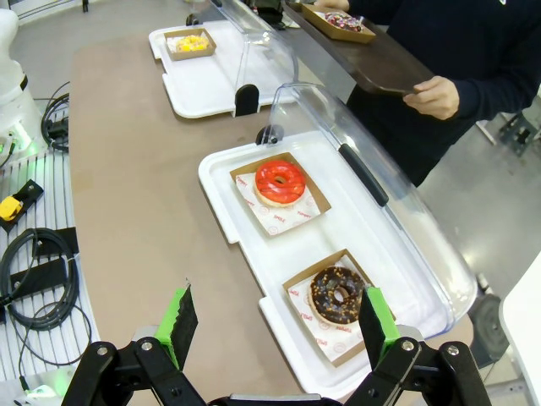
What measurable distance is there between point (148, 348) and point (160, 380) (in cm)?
1.6

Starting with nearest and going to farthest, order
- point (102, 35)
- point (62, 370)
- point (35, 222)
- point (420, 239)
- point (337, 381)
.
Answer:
point (420, 239)
point (337, 381)
point (62, 370)
point (35, 222)
point (102, 35)

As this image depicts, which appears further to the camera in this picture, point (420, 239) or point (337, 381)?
point (337, 381)

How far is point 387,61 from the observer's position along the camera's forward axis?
574mm

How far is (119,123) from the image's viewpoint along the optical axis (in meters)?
0.595

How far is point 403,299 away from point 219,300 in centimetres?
31.0

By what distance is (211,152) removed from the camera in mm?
588

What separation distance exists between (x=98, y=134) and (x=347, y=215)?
0.537 metres

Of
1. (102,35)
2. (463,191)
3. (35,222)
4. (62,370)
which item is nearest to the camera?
(62,370)

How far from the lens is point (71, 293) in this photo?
0.513 metres

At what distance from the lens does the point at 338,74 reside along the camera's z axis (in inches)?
98.13

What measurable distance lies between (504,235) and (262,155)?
2.255 metres

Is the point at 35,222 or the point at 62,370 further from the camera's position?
the point at 35,222

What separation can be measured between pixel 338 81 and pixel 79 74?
2.192 meters

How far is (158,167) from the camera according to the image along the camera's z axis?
54.8cm

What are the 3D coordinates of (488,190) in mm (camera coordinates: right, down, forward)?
(1822, -155, 2109)

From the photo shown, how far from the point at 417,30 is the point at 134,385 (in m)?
0.796

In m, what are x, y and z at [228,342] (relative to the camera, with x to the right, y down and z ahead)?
(-0.060, 0.190, 0.406)

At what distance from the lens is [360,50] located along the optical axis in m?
0.574

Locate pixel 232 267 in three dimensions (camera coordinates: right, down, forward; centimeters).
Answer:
(-5.9, 9.1, 46.9)

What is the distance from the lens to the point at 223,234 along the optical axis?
19.59 inches

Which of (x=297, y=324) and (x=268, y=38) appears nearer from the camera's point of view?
(x=297, y=324)

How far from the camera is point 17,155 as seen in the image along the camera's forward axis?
0.644 m
